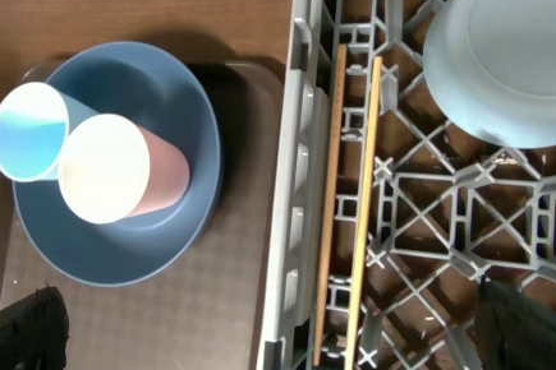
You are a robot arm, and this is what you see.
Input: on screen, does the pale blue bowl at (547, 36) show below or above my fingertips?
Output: above
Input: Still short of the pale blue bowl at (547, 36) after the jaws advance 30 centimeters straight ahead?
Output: no
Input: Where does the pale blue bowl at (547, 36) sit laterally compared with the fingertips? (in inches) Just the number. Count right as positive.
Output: +5.7
